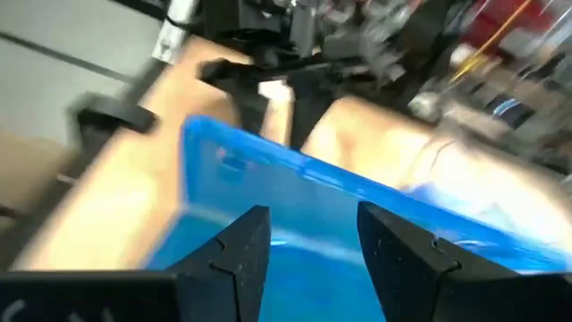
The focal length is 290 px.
(1) Determine the distance from the surface at column 165, row 305 to the surface at column 27, row 207. (Unit: inches)
Solution: Around 8 in.
(2) Determine the distance from the surface at column 159, row 180 to the surface at column 109, row 233. (Unit: inches)
Solution: Roughly 2 in.
(3) Which one is closer to the lens, the surface at column 210, row 88 or the surface at column 165, row 305, in this image?
Solution: That's the surface at column 165, row 305.
